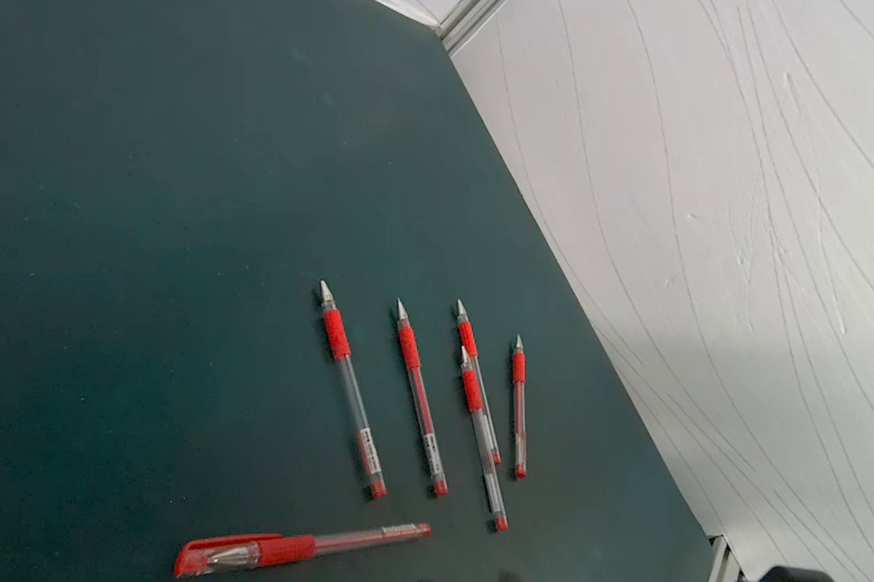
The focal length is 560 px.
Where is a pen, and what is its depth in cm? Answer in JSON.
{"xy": [328, 303], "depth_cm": 36.2}
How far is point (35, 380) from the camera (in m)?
0.227
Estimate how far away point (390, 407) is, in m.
0.370
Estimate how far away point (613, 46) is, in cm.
70.0
